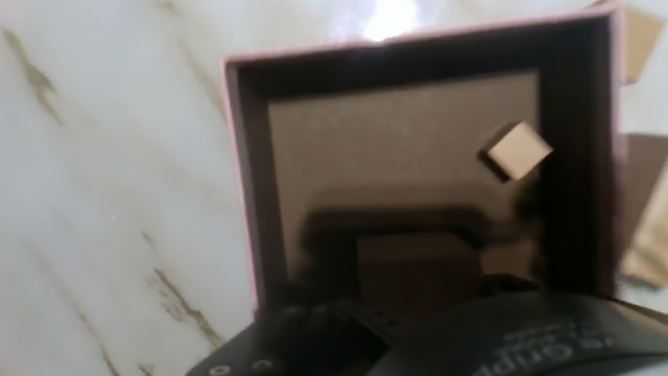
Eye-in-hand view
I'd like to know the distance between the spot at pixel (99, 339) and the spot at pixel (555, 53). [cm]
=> 28.4
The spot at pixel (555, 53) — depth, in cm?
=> 21.1
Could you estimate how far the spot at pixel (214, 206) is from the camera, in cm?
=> 26.0
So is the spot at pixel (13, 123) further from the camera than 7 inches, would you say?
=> Yes.
